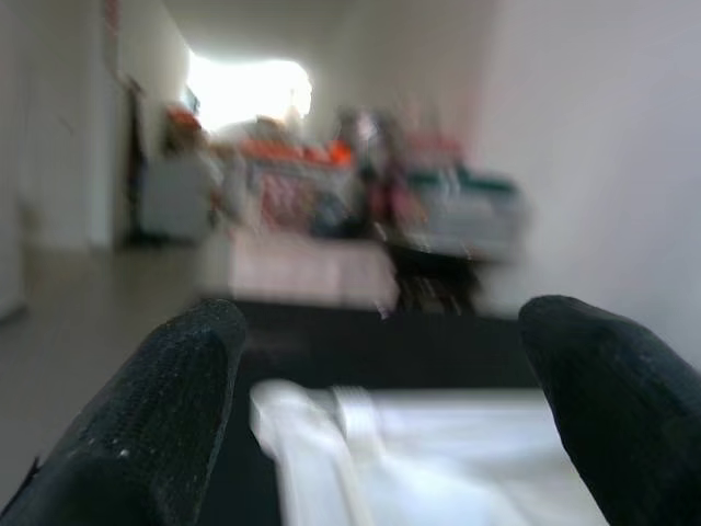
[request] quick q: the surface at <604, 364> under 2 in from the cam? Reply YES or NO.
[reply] NO
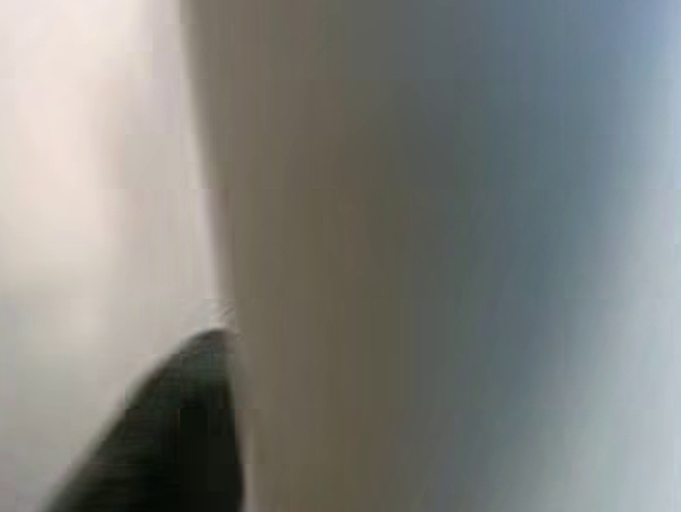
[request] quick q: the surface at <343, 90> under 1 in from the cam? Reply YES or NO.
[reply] NO
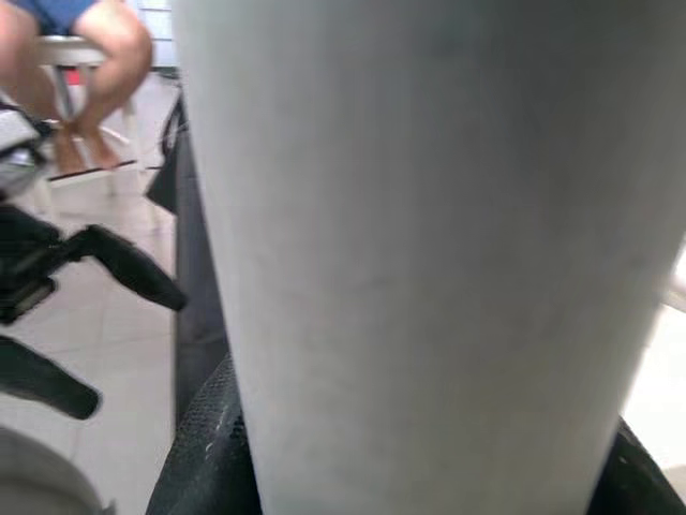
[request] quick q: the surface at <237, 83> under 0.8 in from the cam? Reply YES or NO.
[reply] NO
